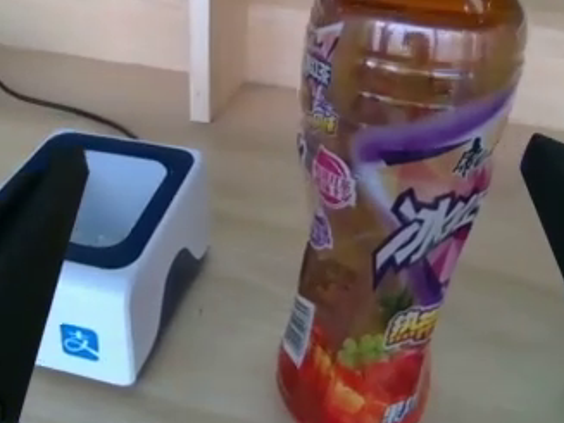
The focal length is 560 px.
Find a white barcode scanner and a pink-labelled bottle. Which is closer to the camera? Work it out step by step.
White barcode scanner: pixel (137, 251), depth ≈ 25.5 cm
Pink-labelled bottle: pixel (416, 30), depth ≈ 14.4 cm
Depths: 14.4 < 25.5
Closer: pink-labelled bottle
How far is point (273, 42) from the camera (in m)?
0.552
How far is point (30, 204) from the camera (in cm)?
9.9
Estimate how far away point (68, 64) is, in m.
0.601
